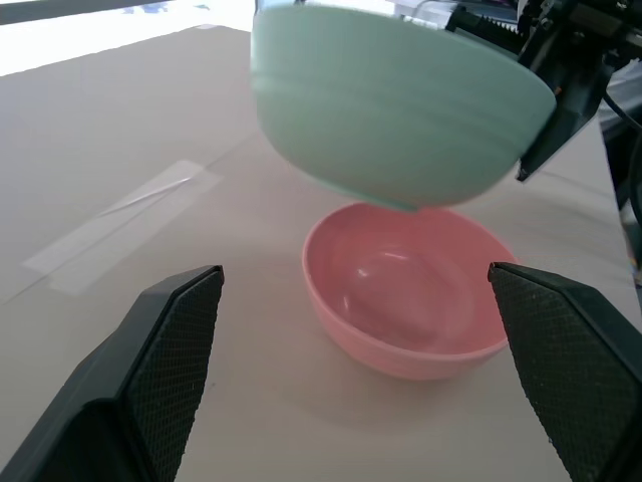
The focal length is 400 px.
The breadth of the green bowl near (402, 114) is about 68 millimetres.
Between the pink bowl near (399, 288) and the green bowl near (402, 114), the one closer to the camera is the green bowl.
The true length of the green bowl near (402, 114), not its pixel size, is 116 millimetres.
